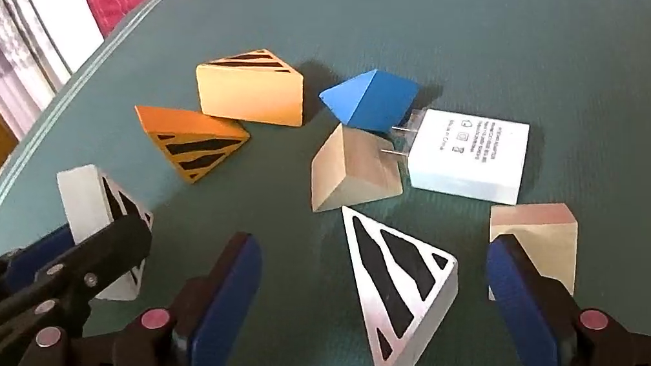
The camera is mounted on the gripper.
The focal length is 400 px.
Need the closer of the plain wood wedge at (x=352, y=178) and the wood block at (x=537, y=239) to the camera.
the wood block
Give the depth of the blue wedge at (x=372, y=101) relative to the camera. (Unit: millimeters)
165 mm
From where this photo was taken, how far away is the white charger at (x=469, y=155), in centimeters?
14.2 cm
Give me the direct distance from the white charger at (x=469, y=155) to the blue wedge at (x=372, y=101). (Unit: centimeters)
4.7 cm
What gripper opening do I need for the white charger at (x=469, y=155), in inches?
1.7 in
